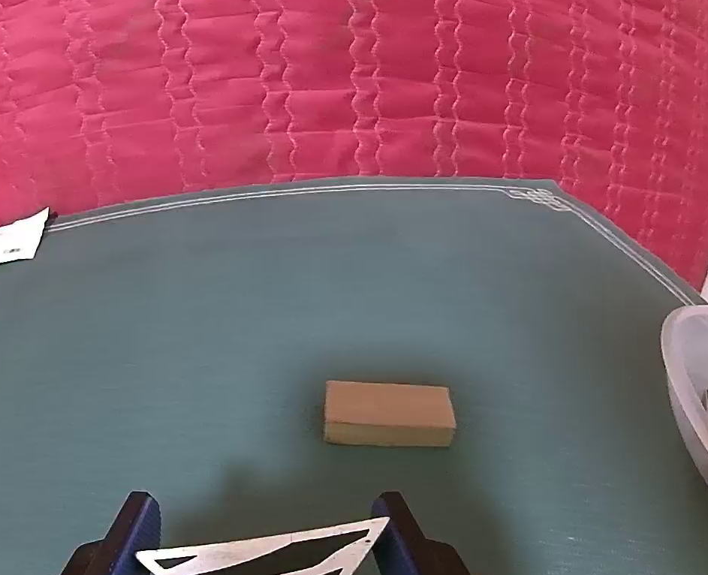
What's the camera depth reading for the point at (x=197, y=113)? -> 460 mm.
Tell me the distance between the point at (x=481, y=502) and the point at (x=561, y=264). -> 273 mm.
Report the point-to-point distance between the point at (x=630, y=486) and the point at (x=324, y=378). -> 174 mm.
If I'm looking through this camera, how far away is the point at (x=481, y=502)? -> 179 mm.
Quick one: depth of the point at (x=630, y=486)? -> 187 mm.
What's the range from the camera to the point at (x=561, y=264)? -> 389 mm.
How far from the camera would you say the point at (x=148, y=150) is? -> 459 mm.
